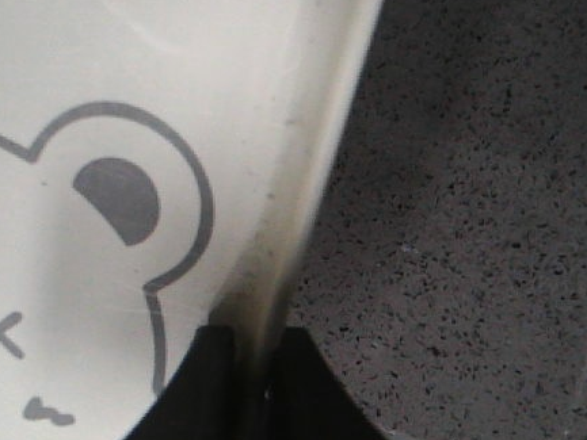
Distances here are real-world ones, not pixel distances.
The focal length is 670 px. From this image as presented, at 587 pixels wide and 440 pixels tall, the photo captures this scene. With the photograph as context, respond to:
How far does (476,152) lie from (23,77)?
171 millimetres

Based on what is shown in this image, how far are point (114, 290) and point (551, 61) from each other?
0.181 meters

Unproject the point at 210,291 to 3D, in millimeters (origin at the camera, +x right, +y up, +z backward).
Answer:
(-15, -13, -122)

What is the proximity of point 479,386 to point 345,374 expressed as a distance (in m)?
0.048

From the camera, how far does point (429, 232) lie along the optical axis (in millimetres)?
252

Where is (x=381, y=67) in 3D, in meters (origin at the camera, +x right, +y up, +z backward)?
(0.032, 0.057, -0.249)

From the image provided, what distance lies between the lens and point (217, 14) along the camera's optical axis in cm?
11.3

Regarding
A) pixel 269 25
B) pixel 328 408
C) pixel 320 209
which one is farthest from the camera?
pixel 320 209

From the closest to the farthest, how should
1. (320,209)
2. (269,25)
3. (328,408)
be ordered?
(328,408) → (269,25) → (320,209)

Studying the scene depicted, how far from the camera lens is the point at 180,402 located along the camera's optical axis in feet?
0.287

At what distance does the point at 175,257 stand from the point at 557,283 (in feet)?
0.552

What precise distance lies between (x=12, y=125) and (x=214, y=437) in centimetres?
7.2

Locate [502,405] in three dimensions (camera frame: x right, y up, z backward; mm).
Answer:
(74, -66, -246)

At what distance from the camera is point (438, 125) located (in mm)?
247

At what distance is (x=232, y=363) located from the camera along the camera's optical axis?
0.101m

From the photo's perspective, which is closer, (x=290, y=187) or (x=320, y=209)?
(x=290, y=187)

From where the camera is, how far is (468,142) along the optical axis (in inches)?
9.68

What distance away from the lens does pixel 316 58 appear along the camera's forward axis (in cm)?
11.6

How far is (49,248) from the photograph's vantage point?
0.404ft

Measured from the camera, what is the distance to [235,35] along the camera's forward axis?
0.373 feet

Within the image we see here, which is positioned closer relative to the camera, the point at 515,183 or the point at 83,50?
the point at 83,50

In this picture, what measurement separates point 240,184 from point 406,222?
0.467 feet
